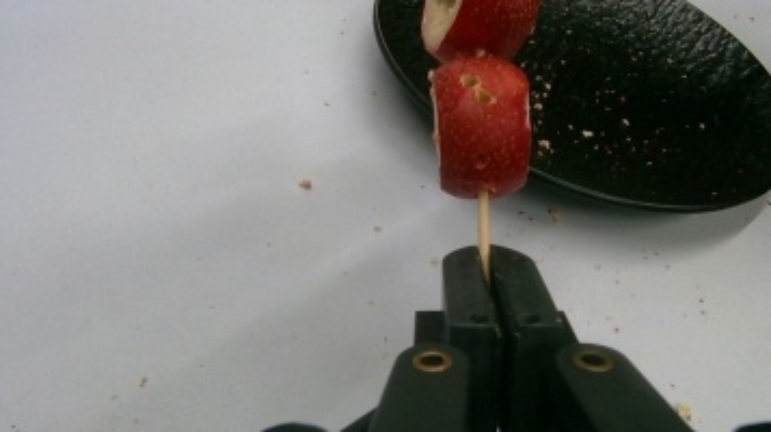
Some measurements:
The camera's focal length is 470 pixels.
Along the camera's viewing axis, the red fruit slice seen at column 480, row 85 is 4 inches out.
